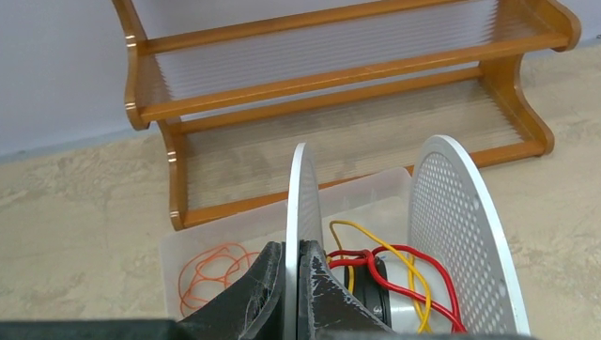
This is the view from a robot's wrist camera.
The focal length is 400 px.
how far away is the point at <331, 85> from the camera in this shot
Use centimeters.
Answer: 43.1 centimeters.
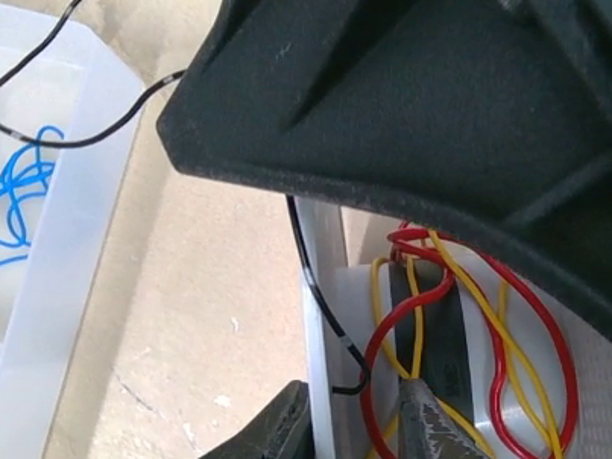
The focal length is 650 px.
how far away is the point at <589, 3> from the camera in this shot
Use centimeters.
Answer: 6.0 centimeters.
